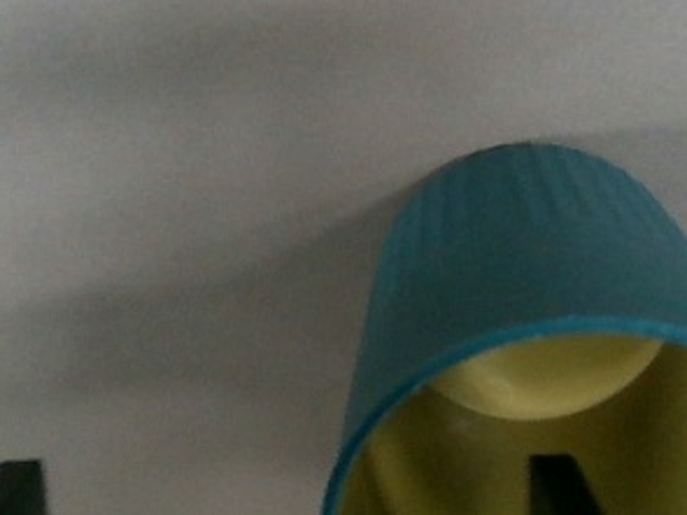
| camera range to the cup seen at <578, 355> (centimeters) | 23 |
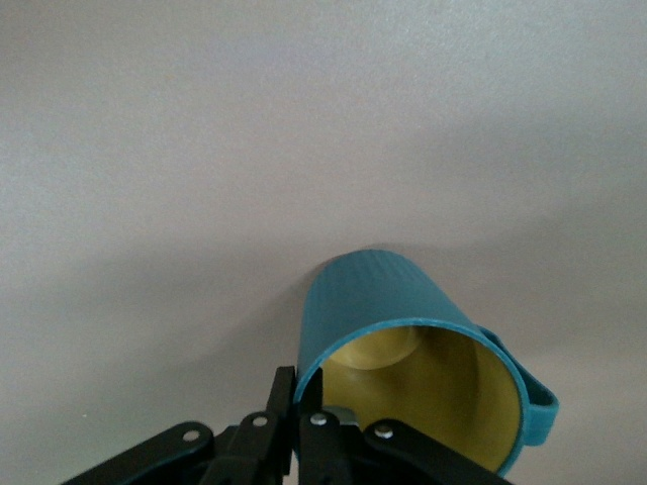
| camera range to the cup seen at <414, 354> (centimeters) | 22 |
